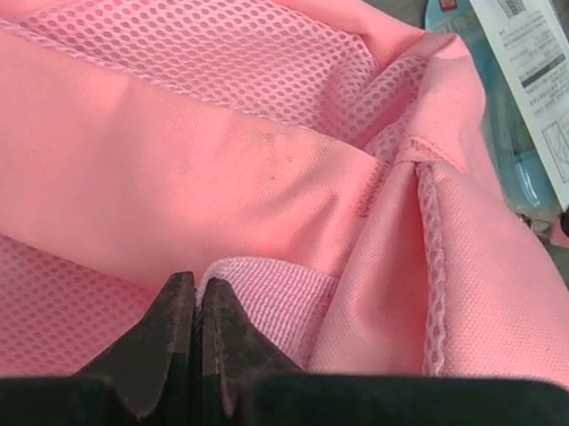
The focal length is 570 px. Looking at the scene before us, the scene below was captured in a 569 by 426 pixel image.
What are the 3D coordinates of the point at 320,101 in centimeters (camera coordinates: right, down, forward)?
(1.2, -3.8, 19.7)

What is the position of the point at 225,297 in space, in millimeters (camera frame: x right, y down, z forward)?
(-13, 19, 124)

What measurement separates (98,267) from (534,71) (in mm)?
287

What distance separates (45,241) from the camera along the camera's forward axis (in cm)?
15.5

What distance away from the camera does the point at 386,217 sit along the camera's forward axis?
151 millimetres

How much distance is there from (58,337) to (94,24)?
0.10m

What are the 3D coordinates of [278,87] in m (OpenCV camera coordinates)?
(-0.003, -0.042, 0.193)

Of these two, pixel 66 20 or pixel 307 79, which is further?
pixel 307 79

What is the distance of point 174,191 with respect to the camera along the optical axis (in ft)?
0.51

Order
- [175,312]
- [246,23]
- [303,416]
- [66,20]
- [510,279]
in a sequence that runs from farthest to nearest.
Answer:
[246,23] > [66,20] > [510,279] > [175,312] > [303,416]

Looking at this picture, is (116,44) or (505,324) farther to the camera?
(116,44)

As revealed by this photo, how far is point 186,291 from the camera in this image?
129 mm

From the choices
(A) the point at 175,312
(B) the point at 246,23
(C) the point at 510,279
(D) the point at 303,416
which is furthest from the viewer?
(B) the point at 246,23

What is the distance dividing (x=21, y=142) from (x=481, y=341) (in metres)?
0.13

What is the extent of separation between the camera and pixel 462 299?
129mm

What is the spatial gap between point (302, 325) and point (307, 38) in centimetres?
10.2

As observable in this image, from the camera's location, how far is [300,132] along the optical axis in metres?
0.17

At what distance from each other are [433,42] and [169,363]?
0.508ft

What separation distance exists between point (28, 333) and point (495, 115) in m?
0.30

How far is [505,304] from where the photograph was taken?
0.433 ft

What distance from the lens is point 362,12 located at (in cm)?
19.9

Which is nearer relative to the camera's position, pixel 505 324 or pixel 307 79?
pixel 505 324

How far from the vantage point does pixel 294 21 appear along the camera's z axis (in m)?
0.20
